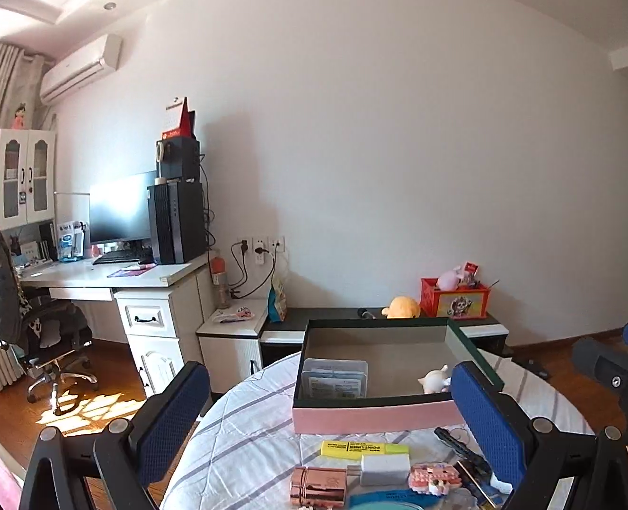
direct distance the yellow highlighter at <362, 448>–the small doll at <434, 378>: 14.8 centimetres.
depth reading for the pink-fronted tray at <373, 417>: 30.5 centimetres.
camera proximity the yellow highlighter at <362, 448> vs point <390, 127>: The yellow highlighter at <362, 448>.
estimated depth of point <329, 163>: 142.0 centimetres.
Euclidean distance the white charger at <384, 469> to the rose-gold case at <317, 486>: 7.0 centimetres.
